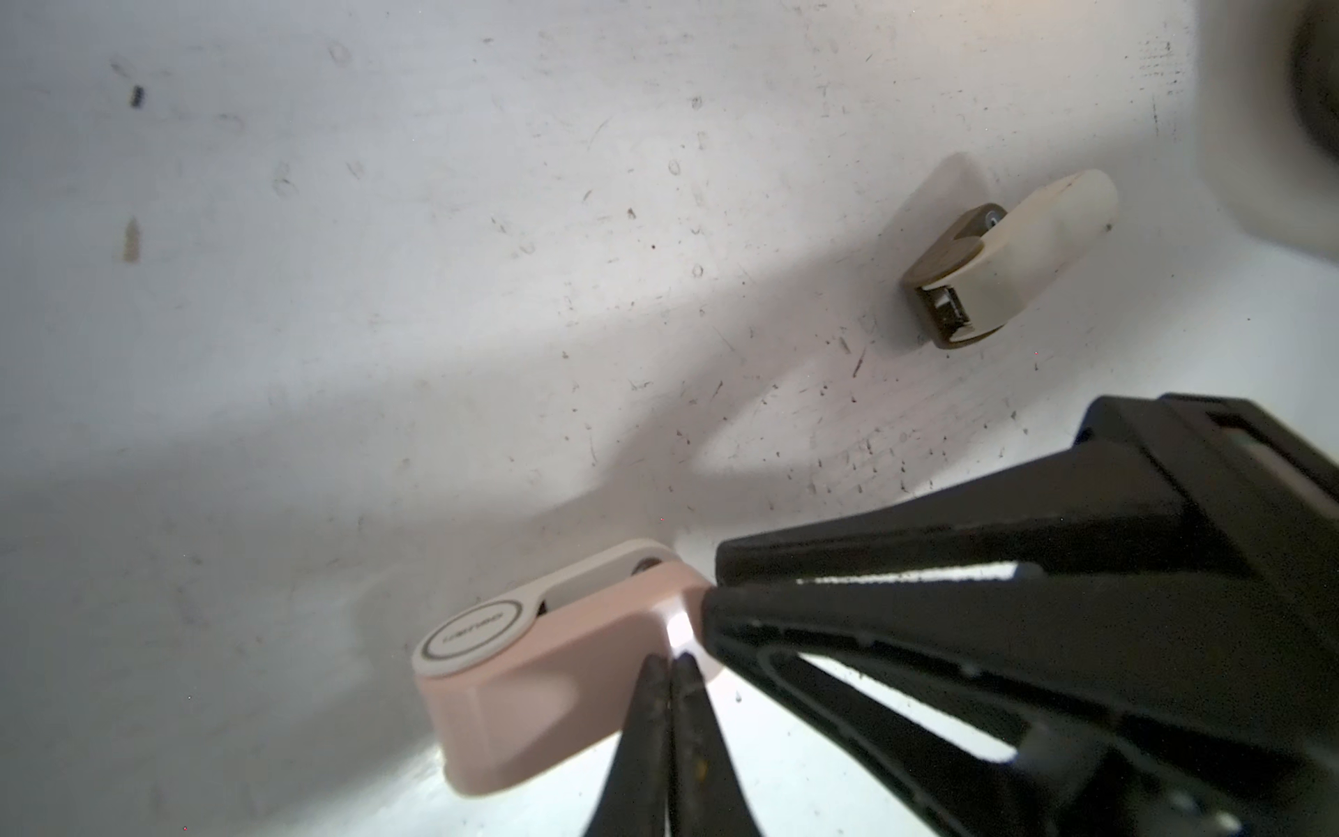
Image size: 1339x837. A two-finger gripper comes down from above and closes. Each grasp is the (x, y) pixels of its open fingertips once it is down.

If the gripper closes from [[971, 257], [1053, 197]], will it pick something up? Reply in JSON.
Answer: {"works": false, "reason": "finger_hits_object"}

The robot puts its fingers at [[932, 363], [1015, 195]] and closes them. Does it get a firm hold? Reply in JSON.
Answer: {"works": true}

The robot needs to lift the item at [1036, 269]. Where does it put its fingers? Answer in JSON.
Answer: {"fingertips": [[922, 353], [1013, 190]]}

